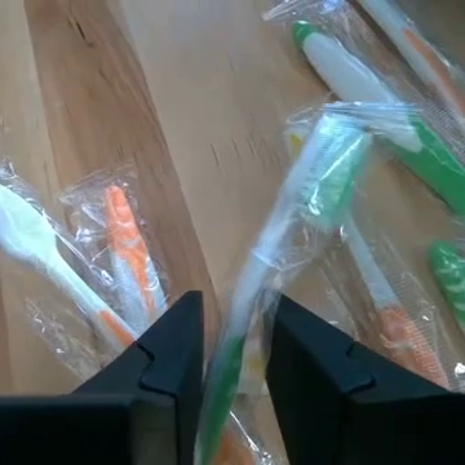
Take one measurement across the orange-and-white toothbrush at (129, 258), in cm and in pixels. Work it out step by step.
Real size ≈ 1.3 cm
Endpoints: (112, 261), (149, 255)
Size in pixels = √((149 - 112)² + (261 - 255)²) = 37 px
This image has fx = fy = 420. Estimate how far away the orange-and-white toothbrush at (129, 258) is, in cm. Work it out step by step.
Depth = focal length × real size / size in pixels = 420 × 1.3 / 37 = 14.8 cm
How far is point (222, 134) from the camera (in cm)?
15.6
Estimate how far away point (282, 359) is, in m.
0.08
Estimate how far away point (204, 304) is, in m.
0.14
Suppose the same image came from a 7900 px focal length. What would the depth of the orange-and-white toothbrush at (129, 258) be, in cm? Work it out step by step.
Depth = focal length × real size / size in pixels = 7900 × 1.3 / 37 = 277.6 cm
